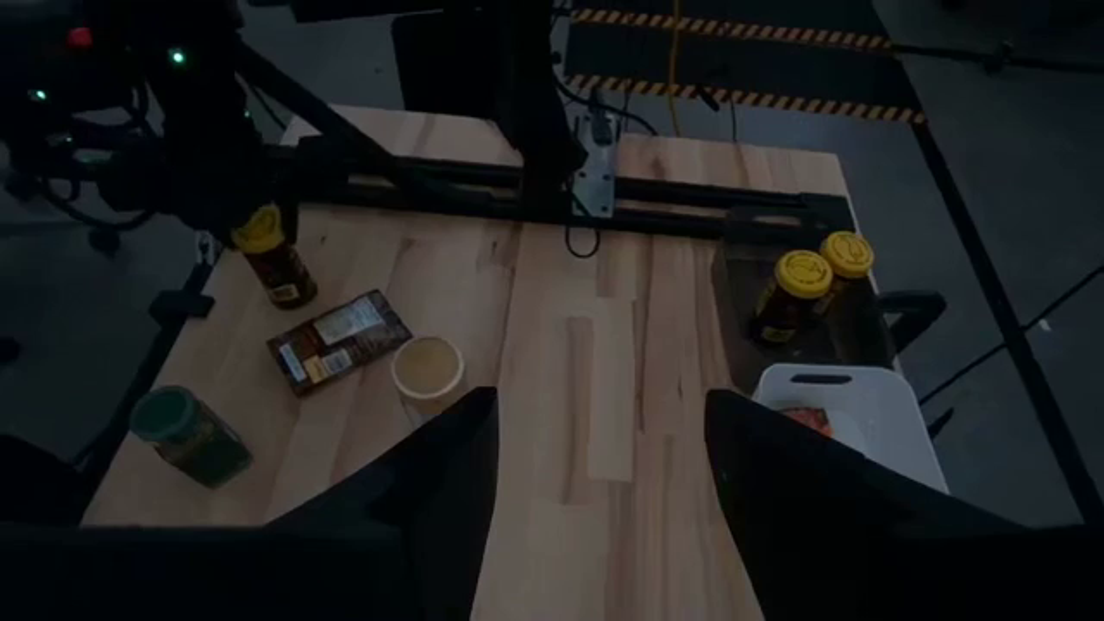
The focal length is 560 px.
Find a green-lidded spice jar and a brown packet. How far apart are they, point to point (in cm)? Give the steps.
Green-lidded spice jar: at (175, 421), depth ≈ 41.8 cm
Brown packet: at (351, 335), depth ≈ 57.4 cm
Offset across the image ≈ 9.7 cm
Depth offset = 57.4 − 41.8 = 15.6 cm
Distance = √(offset across the image² + depth offset²) = √(9.7² + 15.6²) = 18.4 cm
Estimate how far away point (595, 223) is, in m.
0.684
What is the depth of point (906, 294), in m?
0.611
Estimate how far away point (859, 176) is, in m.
2.158
